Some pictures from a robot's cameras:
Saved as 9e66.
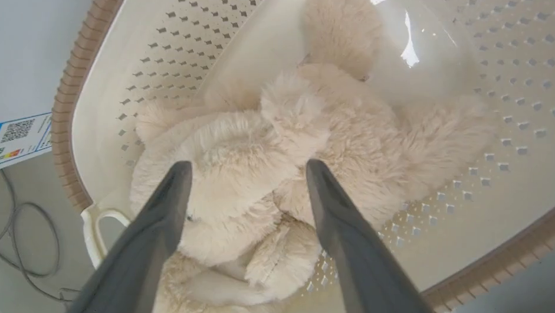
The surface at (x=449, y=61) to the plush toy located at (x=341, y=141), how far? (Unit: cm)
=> approx. 13 centimetres
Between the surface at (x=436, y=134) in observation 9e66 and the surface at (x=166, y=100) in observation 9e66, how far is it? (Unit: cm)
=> approx. 22 centimetres
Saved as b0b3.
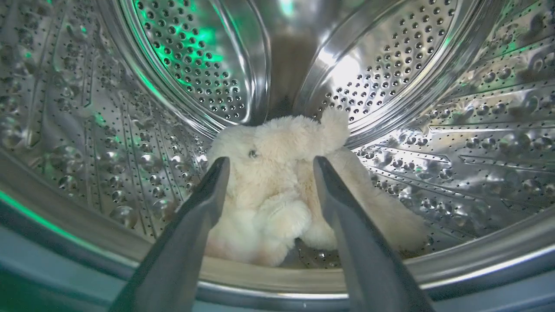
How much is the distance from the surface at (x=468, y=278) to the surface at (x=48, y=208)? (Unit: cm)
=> approx. 23 centimetres
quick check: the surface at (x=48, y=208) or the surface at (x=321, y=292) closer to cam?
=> the surface at (x=48, y=208)
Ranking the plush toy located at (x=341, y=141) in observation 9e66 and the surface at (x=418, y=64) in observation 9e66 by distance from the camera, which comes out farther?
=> the surface at (x=418, y=64) in observation 9e66
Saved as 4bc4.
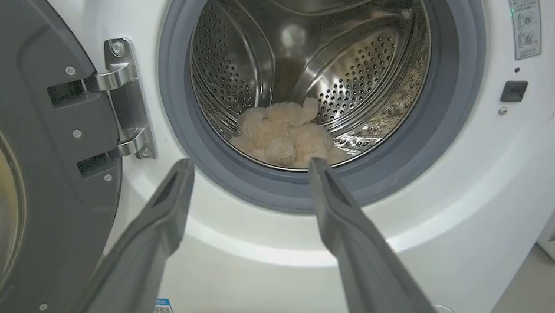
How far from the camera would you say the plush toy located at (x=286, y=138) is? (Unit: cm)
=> approx. 53 centimetres
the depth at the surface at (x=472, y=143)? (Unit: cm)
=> approx. 34 centimetres
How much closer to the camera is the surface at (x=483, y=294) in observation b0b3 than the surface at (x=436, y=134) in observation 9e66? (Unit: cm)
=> 8 centimetres
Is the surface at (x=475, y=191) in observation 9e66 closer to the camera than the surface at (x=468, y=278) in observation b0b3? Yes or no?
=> no
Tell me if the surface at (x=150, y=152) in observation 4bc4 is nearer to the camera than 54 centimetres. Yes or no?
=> yes
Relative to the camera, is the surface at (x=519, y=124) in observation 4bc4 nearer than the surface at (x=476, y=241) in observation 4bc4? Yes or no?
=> yes
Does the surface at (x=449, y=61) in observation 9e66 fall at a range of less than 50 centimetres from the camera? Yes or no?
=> yes
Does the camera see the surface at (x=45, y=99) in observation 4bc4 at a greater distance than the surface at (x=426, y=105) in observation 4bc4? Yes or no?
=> no
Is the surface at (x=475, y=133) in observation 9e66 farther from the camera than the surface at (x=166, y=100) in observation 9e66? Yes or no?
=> no
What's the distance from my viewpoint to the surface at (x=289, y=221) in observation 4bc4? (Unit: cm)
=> approx. 41 centimetres
